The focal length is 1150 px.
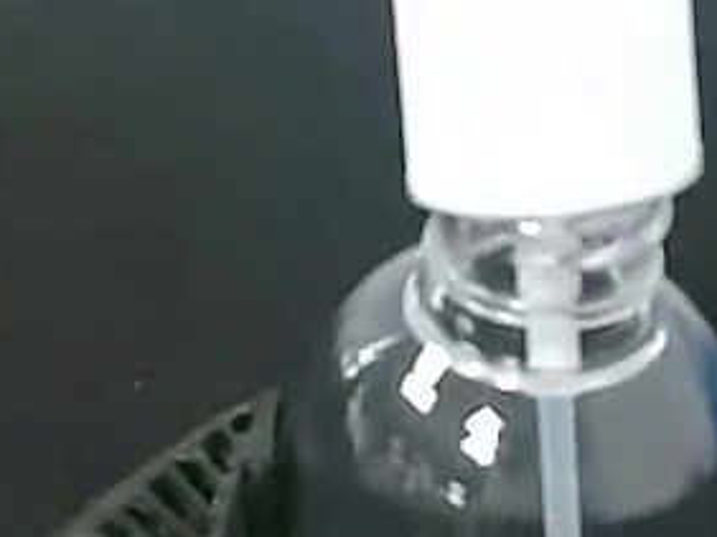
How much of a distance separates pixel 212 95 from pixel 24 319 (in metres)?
0.09

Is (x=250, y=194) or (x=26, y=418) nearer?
(x=26, y=418)

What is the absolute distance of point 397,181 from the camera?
0.908 ft

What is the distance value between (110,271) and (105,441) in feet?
0.16

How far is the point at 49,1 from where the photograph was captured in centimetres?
35.3

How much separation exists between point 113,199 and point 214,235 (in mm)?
29

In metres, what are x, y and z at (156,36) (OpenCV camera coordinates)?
(-0.058, -0.067, 0.334)

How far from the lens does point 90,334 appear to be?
0.774ft

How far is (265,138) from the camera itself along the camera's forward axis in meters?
0.29

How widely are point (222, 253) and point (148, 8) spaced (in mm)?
122

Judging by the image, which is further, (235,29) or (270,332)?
(235,29)

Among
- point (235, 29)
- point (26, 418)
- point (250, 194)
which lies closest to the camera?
point (26, 418)

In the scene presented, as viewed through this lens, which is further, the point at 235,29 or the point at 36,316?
the point at 235,29

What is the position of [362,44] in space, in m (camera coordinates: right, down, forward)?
(0.001, -0.064, 0.329)

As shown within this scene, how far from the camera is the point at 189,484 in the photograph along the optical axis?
11.3 cm

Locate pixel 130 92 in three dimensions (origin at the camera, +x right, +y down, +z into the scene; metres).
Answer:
(-0.061, -0.047, 0.310)

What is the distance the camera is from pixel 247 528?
0.377 ft

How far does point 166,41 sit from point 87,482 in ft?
0.53

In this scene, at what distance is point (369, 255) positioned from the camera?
25.4 centimetres

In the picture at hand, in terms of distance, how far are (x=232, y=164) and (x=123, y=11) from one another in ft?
0.30

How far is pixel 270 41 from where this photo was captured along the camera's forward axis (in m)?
0.33

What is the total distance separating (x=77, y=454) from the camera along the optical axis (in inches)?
8.32

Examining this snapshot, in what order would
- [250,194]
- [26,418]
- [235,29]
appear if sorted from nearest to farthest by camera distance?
[26,418] < [250,194] < [235,29]
